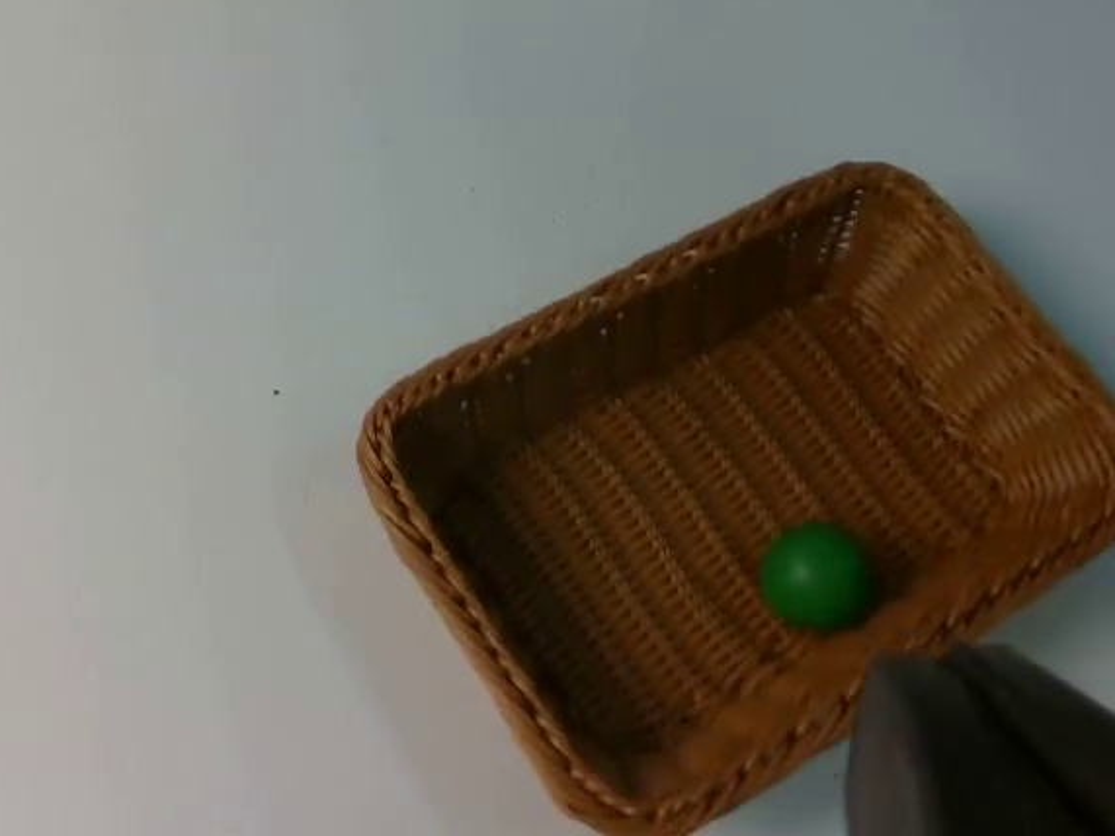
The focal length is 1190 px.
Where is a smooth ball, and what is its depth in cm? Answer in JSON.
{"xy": [813, 571], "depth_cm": 47.2}
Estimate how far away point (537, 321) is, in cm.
47.8
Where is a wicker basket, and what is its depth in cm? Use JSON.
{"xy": [582, 479], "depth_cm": 51.2}
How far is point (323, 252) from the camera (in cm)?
56.1
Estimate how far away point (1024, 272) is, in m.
0.60
